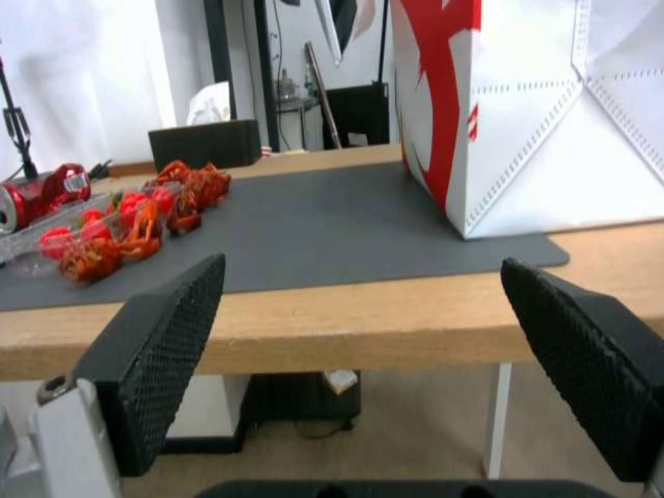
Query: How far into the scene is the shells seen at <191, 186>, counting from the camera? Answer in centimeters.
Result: 47.6cm.
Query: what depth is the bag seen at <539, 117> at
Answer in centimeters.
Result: 26.9cm.
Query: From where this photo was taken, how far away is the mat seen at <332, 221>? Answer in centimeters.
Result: 37.6cm.
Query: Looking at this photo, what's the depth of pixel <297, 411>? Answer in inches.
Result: 49.6in.
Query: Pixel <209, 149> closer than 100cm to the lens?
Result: Yes.
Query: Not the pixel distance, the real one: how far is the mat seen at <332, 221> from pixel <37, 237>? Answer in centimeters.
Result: 32.6cm.
